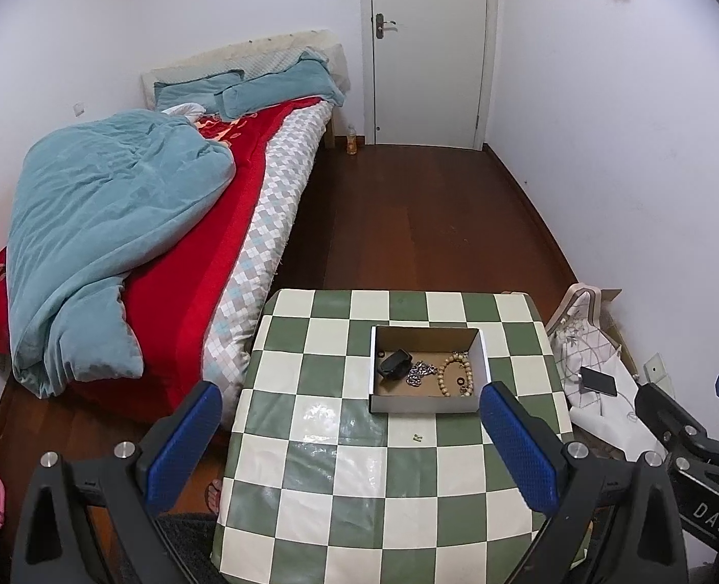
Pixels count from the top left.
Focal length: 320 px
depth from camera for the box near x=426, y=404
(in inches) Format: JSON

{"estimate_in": 17.3}

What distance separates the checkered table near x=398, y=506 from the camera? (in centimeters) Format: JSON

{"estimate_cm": 37.1}

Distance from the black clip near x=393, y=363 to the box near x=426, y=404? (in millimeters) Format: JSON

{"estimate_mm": 82}

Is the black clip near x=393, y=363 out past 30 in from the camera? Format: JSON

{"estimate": false}

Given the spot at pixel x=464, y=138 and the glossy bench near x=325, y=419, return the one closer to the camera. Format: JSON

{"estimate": "glossy bench near x=325, y=419"}

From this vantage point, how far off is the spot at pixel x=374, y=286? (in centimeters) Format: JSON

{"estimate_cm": 126.4}

